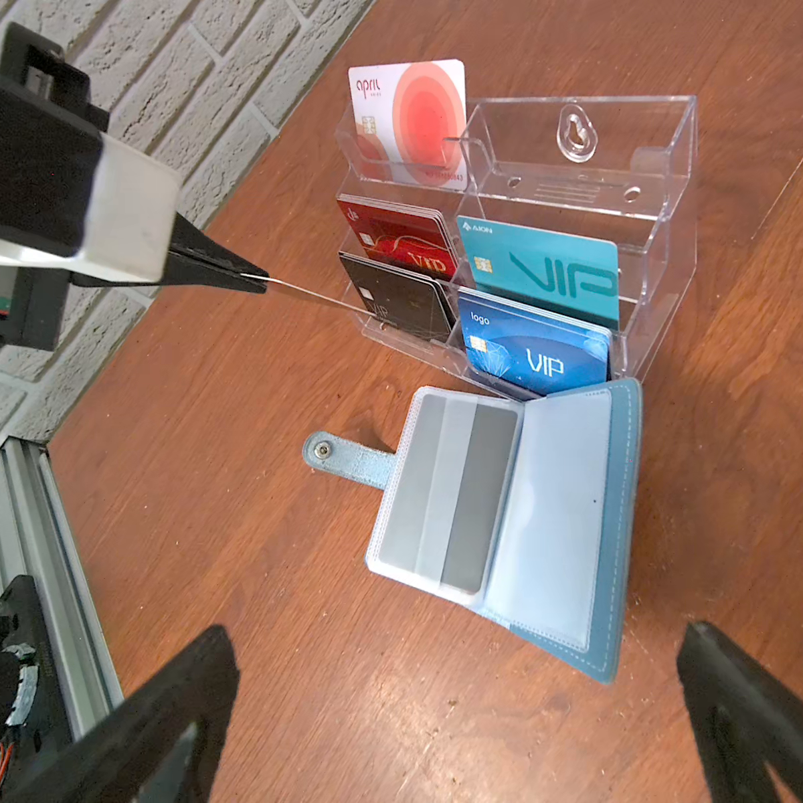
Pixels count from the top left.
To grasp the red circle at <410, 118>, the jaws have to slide left.
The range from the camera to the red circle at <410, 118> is 250 millimetres.
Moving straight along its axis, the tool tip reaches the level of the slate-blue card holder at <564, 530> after 79 millimetres.
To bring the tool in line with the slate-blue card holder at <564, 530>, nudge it right.
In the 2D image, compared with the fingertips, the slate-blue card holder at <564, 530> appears higher.
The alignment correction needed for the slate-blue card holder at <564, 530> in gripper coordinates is 46 millimetres to the right and 43 millimetres down.
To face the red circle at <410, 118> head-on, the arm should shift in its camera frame up.
